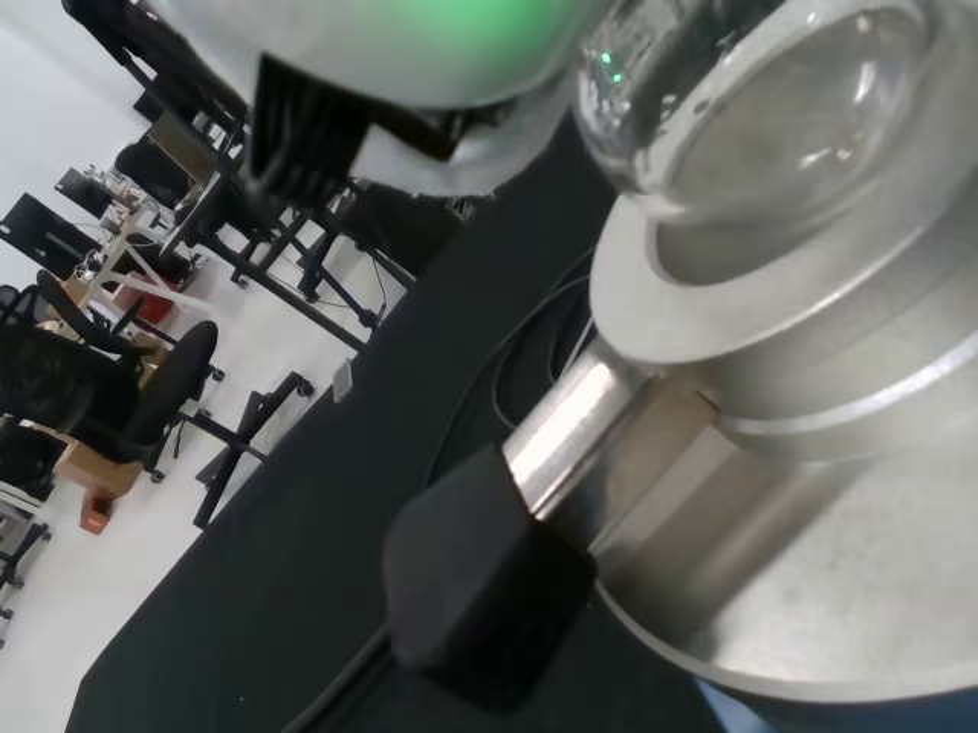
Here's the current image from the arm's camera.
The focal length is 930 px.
<question>How wide is the black-tipped side handle near (482,588), for grasping purposes?</question>
<answer>0.030 m.</answer>
<question>What distance is there between the round metal block near (825,382) and the black-tipped side handle near (482,588)?</question>
<answer>0.056 m.</answer>
